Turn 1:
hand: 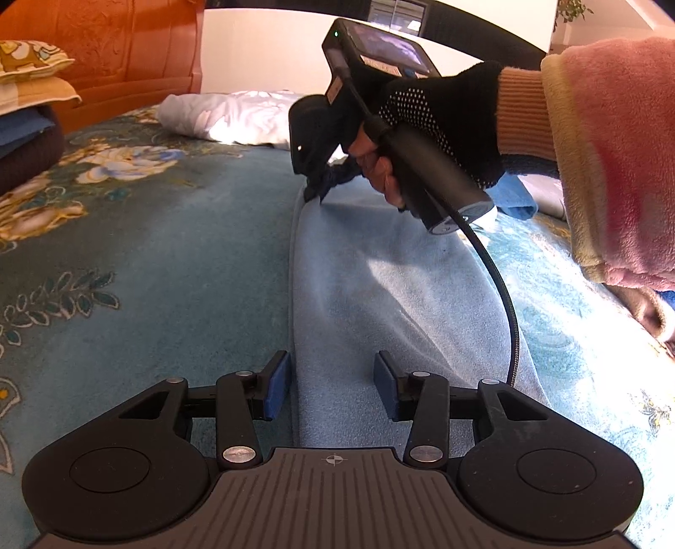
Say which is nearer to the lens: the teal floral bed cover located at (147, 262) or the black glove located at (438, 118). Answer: black glove
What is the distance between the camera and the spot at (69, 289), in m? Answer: 0.166
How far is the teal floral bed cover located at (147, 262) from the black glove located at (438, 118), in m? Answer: 0.221
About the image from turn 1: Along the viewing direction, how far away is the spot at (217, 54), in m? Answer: 1.317
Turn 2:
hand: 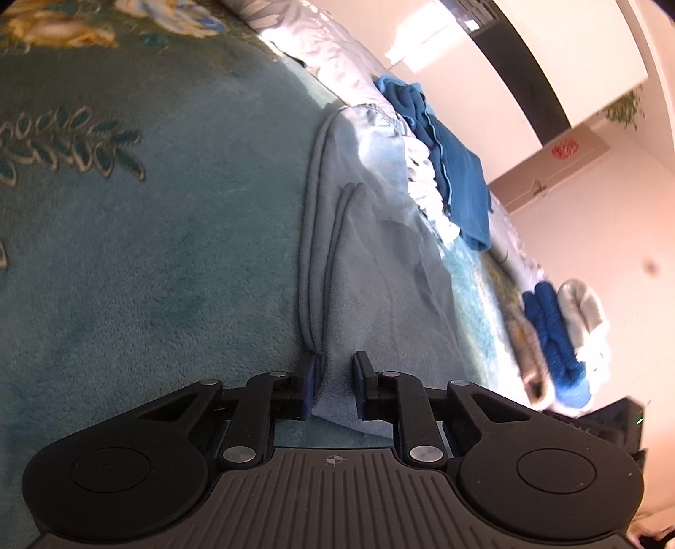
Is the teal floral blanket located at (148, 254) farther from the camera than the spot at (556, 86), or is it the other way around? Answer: spot at (556, 86)
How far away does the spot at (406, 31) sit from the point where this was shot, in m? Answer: 1.250
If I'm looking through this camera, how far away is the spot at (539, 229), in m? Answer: 2.600
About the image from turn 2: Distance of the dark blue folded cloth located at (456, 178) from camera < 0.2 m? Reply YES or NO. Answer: NO
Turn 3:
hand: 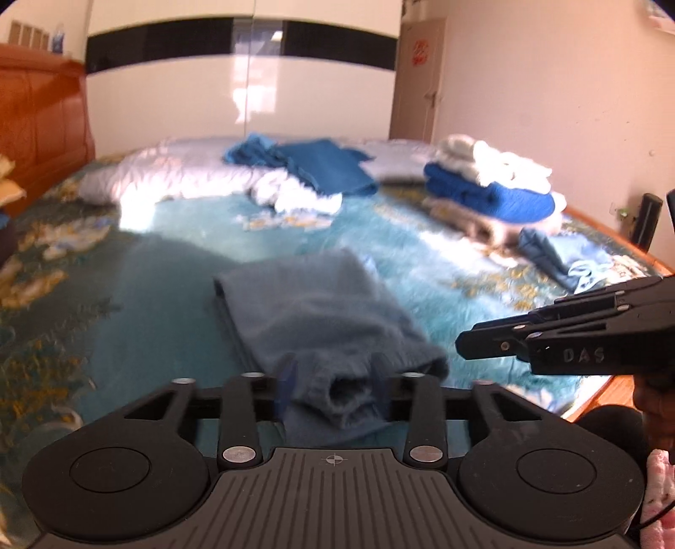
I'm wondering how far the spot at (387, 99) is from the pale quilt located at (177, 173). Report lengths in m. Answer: 1.853
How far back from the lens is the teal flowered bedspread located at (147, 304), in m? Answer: 0.324
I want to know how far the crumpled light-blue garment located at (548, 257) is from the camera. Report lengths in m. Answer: 0.459
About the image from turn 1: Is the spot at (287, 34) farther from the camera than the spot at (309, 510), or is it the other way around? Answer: spot at (287, 34)
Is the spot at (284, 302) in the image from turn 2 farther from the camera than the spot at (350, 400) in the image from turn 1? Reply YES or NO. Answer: YES
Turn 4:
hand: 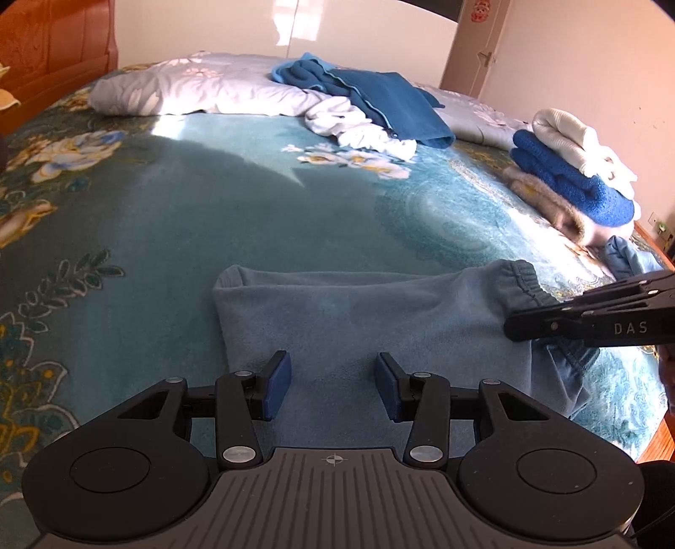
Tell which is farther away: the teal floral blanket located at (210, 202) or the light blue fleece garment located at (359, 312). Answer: teal floral blanket
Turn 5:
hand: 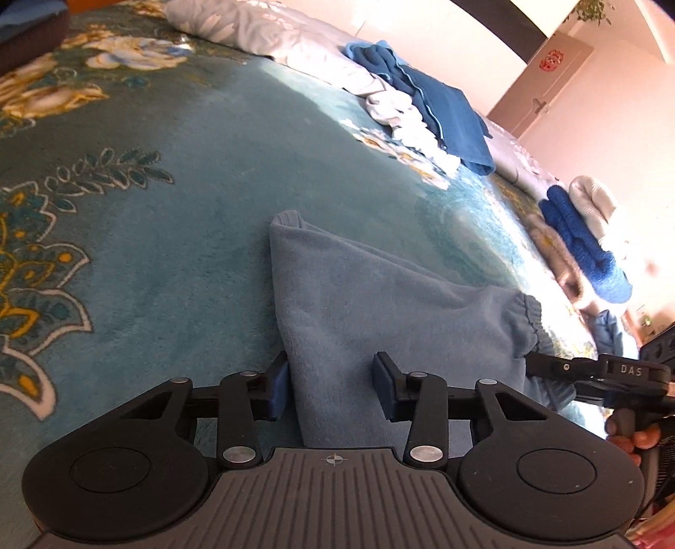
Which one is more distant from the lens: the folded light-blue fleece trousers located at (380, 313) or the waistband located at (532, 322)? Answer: waistband
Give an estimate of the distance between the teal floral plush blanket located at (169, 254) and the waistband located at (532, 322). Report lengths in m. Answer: 0.273
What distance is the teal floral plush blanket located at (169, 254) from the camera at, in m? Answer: 0.162
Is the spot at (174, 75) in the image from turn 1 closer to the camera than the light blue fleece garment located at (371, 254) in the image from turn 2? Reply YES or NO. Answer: NO
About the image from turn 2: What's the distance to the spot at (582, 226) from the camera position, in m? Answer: 2.195
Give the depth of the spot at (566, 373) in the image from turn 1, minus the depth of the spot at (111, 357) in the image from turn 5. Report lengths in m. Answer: 0.075
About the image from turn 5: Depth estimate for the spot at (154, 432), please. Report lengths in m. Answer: 0.061
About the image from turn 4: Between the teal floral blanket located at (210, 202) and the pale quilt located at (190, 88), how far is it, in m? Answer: 0.394
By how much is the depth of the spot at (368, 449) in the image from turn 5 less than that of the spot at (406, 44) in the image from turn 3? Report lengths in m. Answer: 2.894
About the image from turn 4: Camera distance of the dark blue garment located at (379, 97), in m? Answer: 0.545
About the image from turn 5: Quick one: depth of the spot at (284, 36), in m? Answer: 0.465
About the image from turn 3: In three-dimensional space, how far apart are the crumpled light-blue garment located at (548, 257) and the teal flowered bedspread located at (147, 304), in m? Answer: 0.614
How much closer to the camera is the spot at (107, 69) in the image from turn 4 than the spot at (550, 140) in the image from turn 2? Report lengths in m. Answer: 0.725
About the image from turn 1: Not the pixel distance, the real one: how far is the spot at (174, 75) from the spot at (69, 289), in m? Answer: 1.294
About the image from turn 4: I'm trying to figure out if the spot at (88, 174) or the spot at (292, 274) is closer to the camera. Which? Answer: spot at (292, 274)
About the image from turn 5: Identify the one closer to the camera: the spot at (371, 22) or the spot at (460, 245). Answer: spot at (460, 245)
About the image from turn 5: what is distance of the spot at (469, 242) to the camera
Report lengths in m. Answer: 0.365
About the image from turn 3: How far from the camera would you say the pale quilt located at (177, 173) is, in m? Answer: 0.681
